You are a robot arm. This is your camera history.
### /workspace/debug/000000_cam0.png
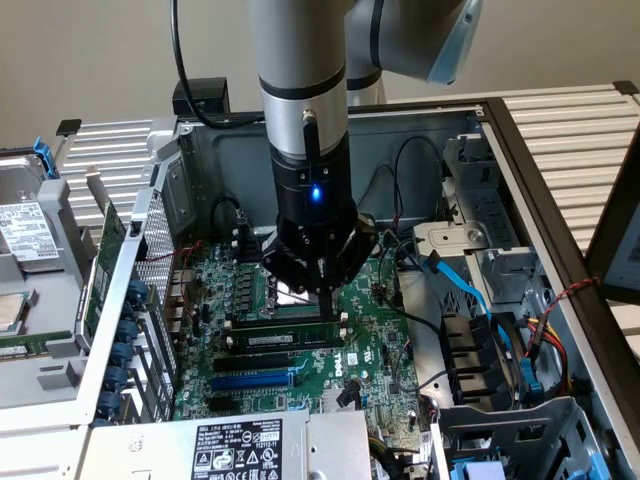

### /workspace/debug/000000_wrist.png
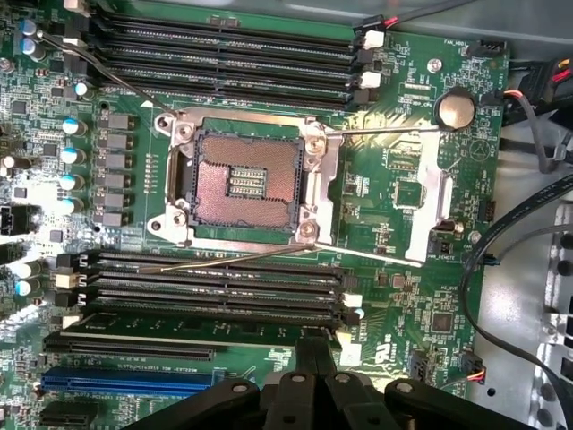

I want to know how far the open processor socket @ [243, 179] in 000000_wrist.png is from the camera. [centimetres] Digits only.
19.4

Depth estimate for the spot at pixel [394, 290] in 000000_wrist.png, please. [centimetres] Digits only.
20.5

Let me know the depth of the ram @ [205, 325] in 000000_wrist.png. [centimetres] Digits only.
18.6

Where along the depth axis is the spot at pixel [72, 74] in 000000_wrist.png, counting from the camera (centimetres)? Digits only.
18.5

